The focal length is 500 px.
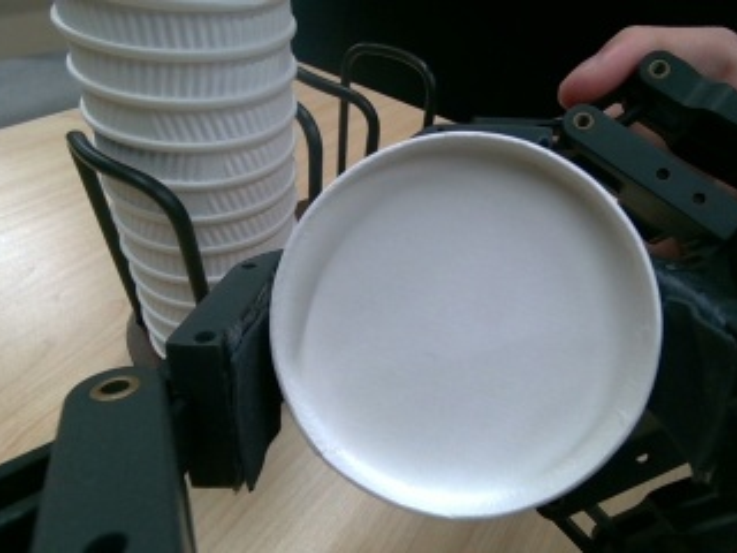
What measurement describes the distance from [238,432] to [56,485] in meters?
0.025

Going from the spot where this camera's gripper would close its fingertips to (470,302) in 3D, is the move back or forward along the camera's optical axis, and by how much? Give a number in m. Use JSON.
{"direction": "back", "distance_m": 0.033}

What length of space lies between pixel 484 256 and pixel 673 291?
3.2 centimetres

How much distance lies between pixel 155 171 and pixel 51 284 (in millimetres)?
178

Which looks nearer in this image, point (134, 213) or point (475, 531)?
point (134, 213)

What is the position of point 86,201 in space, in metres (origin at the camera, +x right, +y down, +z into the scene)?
(-0.204, -0.055, 0.376)

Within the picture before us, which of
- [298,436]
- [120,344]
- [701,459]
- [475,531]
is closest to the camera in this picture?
[701,459]

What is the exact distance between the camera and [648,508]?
11.2 centimetres

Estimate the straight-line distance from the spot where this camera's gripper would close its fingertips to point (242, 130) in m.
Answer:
0.108

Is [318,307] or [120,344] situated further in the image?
[120,344]

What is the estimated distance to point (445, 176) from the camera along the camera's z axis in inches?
3.05

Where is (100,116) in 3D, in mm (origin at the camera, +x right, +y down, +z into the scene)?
(-90, -54, 174)

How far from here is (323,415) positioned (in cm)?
8.2

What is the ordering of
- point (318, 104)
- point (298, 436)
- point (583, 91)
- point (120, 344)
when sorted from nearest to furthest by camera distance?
point (583, 91), point (298, 436), point (120, 344), point (318, 104)

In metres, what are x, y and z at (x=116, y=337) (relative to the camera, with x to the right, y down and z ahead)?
(-0.138, 0.034, 0.284)

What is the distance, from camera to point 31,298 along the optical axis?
0.986 ft

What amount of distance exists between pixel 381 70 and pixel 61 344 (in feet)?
1.716

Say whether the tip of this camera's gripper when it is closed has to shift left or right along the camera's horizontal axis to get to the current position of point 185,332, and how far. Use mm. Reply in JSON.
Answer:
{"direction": "left", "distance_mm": 45}

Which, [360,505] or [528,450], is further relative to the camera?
[360,505]

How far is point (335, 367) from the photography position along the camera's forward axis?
0.269ft

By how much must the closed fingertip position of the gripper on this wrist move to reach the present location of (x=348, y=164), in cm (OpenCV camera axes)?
(-3.5, -10.6, 33.4)

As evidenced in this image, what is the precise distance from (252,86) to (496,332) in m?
0.133

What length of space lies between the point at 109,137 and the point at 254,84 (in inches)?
2.07

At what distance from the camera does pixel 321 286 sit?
83mm

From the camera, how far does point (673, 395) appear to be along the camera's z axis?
78mm

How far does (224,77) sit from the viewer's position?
164 mm

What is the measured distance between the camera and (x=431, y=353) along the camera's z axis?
0.260 ft
